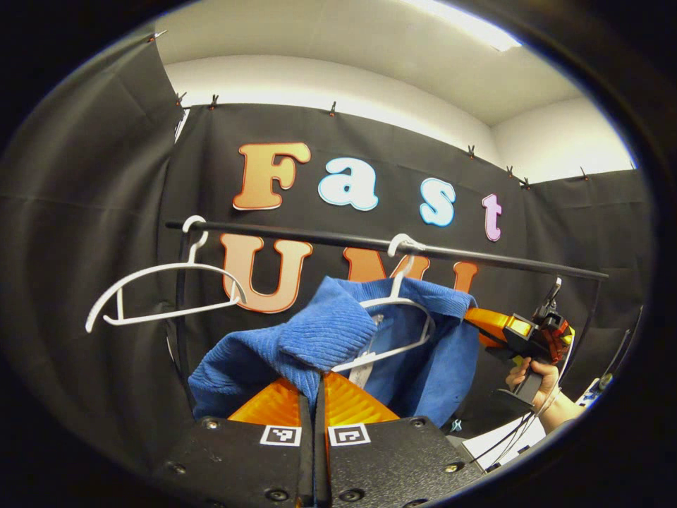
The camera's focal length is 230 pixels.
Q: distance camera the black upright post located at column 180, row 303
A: The camera is separated from the black upright post located at column 180, row 303 by 31.5 centimeters.
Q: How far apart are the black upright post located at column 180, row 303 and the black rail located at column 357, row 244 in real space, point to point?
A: Between the black upright post located at column 180, row 303 and the black rail located at column 357, row 244, the distance is 32.3 centimeters.
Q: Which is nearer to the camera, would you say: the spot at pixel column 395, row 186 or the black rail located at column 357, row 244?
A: Checking the spot at pixel column 395, row 186 against the black rail located at column 357, row 244, the one with less depth is the black rail located at column 357, row 244.
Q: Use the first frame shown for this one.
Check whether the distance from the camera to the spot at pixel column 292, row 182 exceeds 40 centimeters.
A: yes
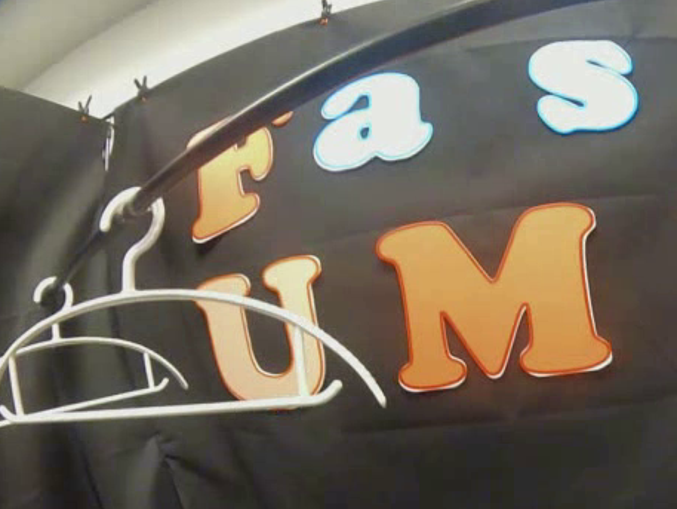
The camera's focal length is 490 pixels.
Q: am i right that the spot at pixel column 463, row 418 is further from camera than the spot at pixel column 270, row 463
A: no
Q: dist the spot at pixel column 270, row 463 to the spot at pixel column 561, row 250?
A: From the spot at pixel column 270, row 463 to the spot at pixel column 561, row 250 it is 76.0 centimeters.
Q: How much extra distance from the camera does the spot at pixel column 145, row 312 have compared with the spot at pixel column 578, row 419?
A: The front-to-back separation from the spot at pixel column 578, row 419 back to the spot at pixel column 145, row 312 is 35.2 centimeters.
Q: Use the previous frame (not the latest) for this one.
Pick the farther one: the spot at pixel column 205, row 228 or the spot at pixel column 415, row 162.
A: Between the spot at pixel column 205, row 228 and the spot at pixel column 415, row 162, the object deeper in the scene is the spot at pixel column 415, row 162.
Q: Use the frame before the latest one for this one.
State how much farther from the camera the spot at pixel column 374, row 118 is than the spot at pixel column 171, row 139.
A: Subtracting the depth of the spot at pixel column 171, row 139 from that of the spot at pixel column 374, row 118 gives 25.6 centimeters.
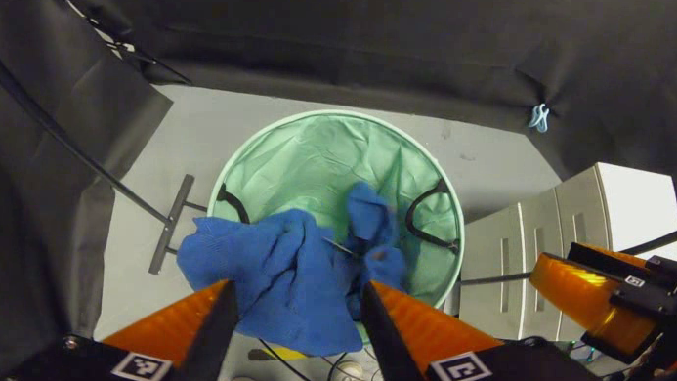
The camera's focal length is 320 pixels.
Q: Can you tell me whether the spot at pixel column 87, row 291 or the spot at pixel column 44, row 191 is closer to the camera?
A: Between the spot at pixel column 87, row 291 and the spot at pixel column 44, row 191, the one more in the foreground is the spot at pixel column 44, row 191.
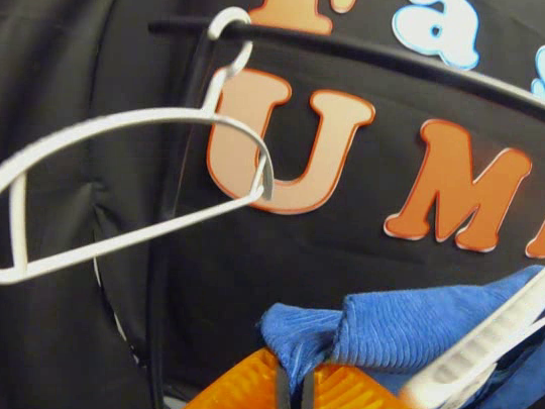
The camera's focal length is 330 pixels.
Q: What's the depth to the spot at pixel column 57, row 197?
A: The estimated depth of the spot at pixel column 57, row 197 from the camera is 56.2 centimeters.
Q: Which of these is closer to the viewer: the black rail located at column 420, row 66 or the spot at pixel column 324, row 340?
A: Between the black rail located at column 420, row 66 and the spot at pixel column 324, row 340, the one that comes first in depth is the spot at pixel column 324, row 340.
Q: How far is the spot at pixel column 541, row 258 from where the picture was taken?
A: Seen from the camera, the spot at pixel column 541, row 258 lies at a depth of 69.2 centimeters.
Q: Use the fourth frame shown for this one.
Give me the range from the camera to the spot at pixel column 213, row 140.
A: The spot at pixel column 213, row 140 is at a depth of 65.6 centimeters.
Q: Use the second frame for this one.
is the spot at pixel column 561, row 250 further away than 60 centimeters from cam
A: yes
